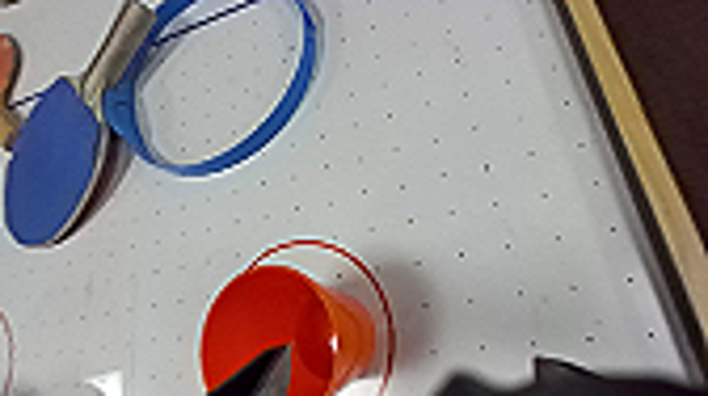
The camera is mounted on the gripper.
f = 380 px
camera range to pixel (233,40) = 342mm
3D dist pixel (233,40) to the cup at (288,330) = 257mm
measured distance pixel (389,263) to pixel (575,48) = 170mm
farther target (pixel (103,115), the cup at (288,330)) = Pixel (103,115)
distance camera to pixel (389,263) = 238mm
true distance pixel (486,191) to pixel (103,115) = 325mm
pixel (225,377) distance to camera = 185mm
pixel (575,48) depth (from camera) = 226mm
